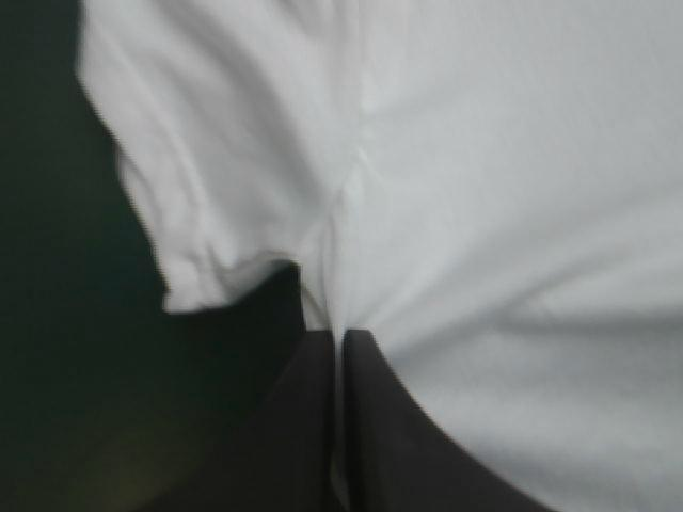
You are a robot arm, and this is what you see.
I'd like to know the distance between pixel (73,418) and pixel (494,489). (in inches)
6.5 inches

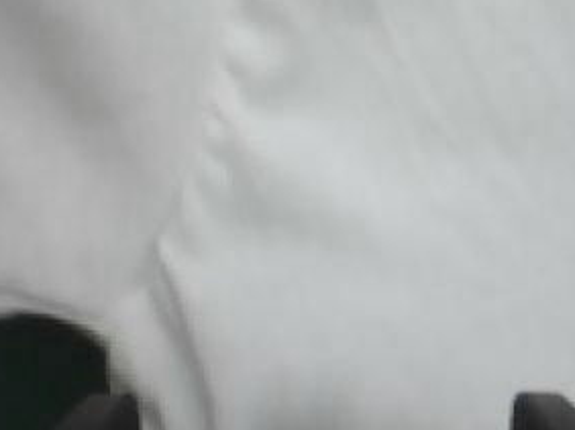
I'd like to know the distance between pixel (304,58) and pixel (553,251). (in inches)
2.0 inches

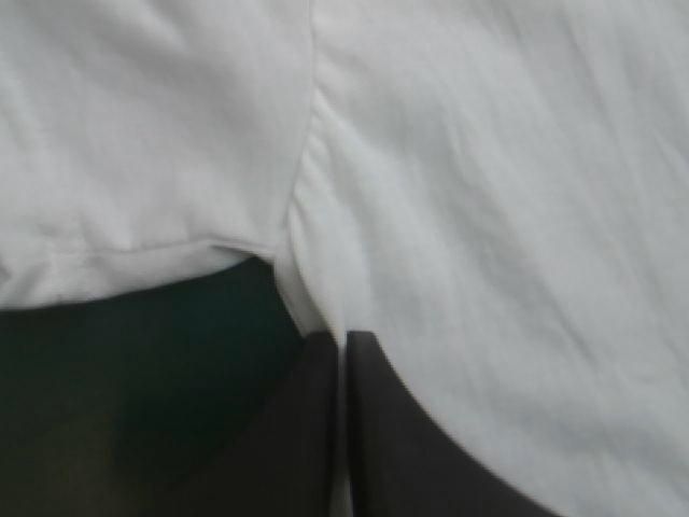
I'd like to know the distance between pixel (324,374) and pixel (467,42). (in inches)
3.4 inches

